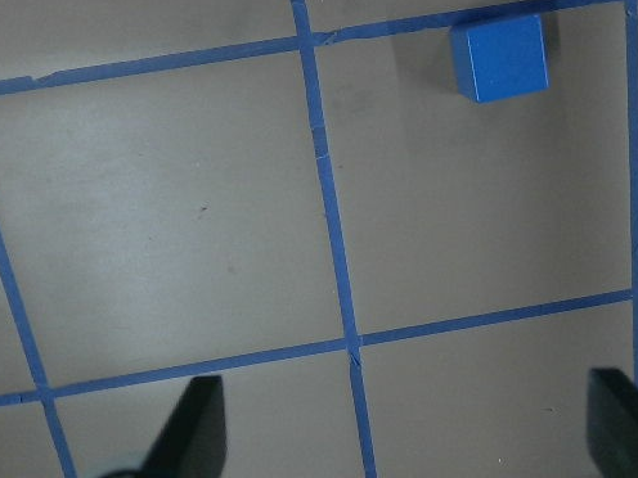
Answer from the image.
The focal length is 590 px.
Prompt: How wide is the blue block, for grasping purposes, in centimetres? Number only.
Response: 6.2

